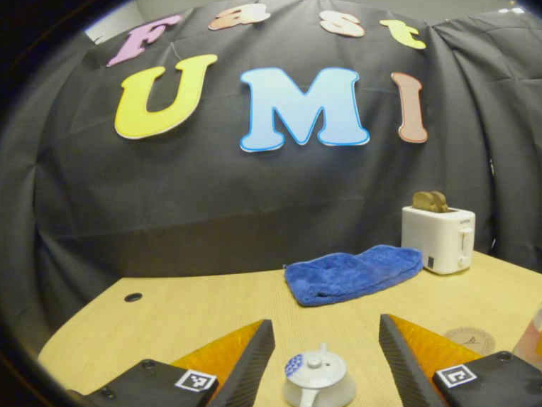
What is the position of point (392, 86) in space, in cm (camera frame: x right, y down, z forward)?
(38.5, -48.0, 60.8)

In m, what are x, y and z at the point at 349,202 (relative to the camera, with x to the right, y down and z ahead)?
(0.224, -0.005, 0.625)

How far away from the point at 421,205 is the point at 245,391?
2.006 feet

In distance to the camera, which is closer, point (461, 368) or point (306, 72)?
point (461, 368)

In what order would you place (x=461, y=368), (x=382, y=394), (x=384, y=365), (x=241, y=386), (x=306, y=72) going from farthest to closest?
(x=306, y=72)
(x=384, y=365)
(x=382, y=394)
(x=241, y=386)
(x=461, y=368)

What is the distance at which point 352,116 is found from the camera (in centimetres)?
60.5

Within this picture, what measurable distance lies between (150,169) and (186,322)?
18.53 inches

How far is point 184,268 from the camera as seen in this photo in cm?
64.2

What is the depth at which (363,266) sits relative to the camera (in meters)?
0.503

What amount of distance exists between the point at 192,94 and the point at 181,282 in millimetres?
623

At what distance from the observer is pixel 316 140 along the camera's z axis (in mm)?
616

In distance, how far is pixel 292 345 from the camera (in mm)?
297

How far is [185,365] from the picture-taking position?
76 mm

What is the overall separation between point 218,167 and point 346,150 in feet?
1.197

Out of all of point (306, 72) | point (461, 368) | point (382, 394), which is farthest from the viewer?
point (306, 72)

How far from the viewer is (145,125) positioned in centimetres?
56.9

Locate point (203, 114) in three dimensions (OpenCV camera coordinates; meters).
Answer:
(-0.214, -0.302, 0.614)

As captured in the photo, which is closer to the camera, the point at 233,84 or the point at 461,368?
the point at 461,368

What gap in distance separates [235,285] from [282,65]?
2.509ft

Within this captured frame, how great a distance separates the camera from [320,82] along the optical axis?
0.609 metres

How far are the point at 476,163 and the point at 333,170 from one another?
0.559 meters

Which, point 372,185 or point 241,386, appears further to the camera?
point 372,185

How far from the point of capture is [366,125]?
61.2cm
